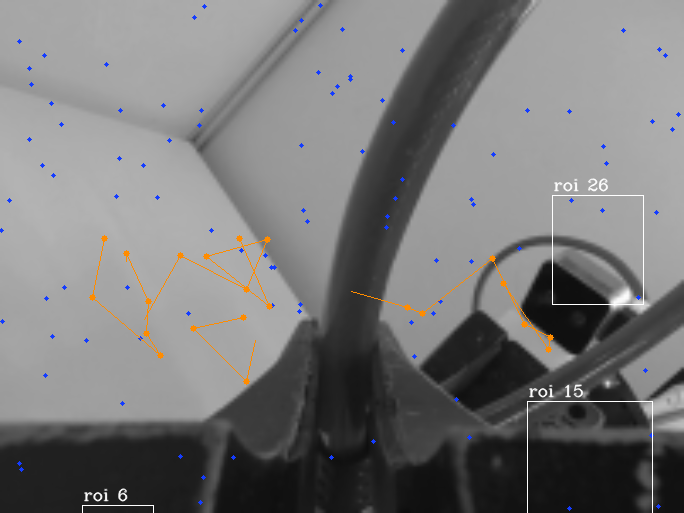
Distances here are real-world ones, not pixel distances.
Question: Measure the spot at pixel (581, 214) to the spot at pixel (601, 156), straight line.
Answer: 86 millimetres.

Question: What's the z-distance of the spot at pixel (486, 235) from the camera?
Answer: 815 millimetres.

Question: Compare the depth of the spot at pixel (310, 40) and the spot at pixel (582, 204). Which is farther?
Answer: The spot at pixel (310, 40).

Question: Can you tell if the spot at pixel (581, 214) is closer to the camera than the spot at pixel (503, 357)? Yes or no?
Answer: No.

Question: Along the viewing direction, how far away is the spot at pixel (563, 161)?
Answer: 768 millimetres.

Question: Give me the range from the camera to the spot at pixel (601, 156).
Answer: 746 millimetres.

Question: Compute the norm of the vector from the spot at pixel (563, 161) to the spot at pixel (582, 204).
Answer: 70 millimetres.

